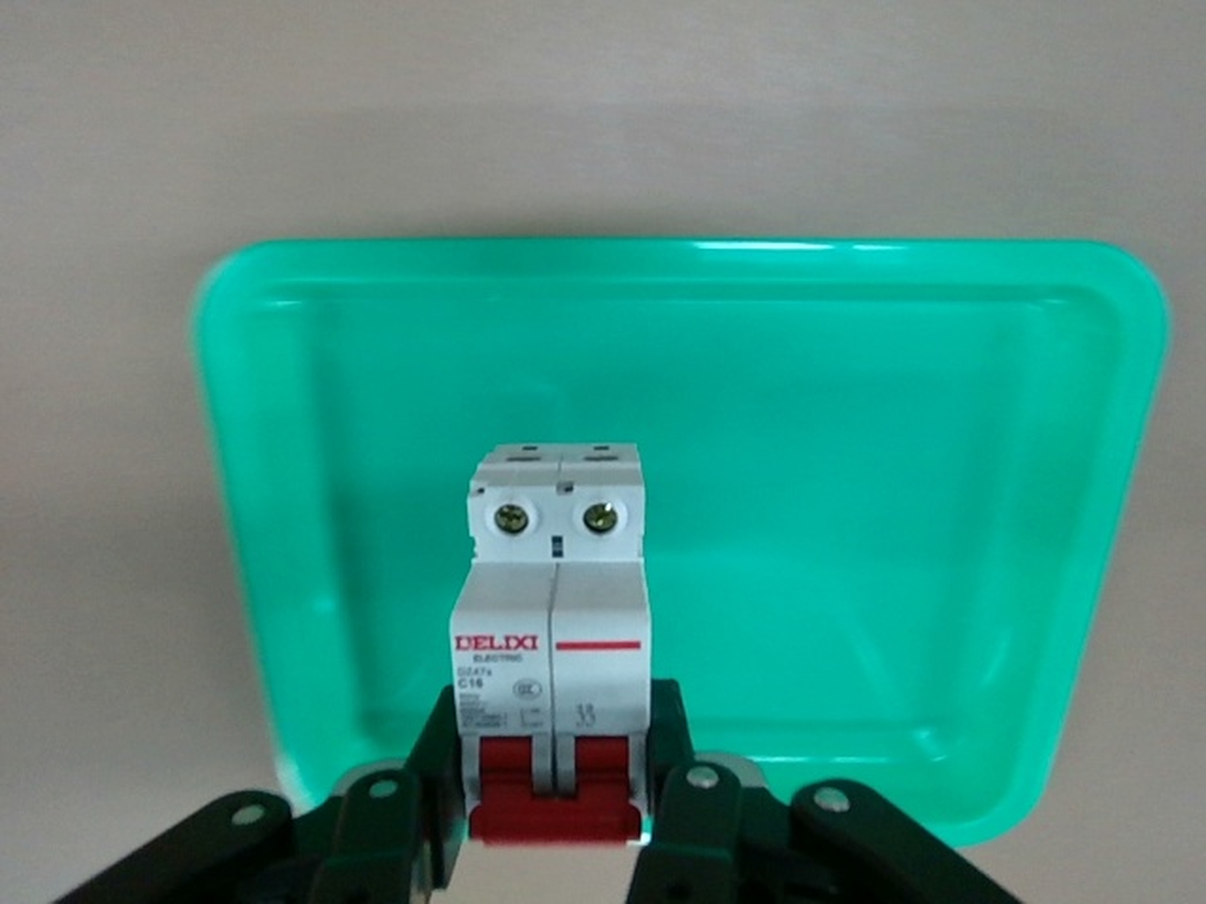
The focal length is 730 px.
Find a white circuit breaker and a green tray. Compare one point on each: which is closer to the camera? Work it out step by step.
White circuit breaker: at (551, 616), depth ≈ 13.2 cm
Green tray: at (890, 432), depth ≈ 28.4 cm
Compare the depths: 13.2 < 28.4
Closer to the camera: white circuit breaker
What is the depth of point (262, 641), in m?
0.297
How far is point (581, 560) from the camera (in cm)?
15.0
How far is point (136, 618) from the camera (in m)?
0.329
